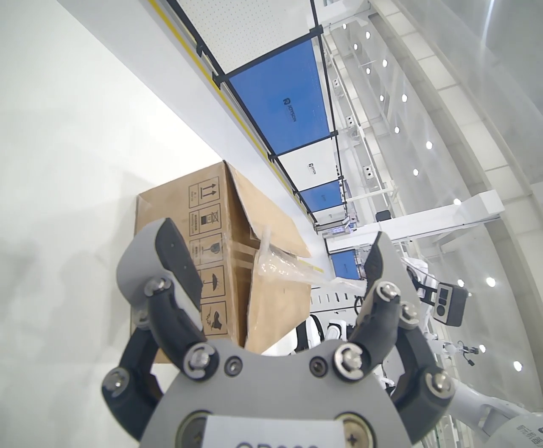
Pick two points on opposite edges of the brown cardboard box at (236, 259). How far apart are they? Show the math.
Actual span ~ 28.1 cm
Opposite edges: (181, 177), (286, 333)
Span in the image = sqrt((286 - 181)**2 + (333 - 177)**2) = 188 px
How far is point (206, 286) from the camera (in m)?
0.227
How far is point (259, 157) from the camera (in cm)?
292.3
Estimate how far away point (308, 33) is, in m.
1.795
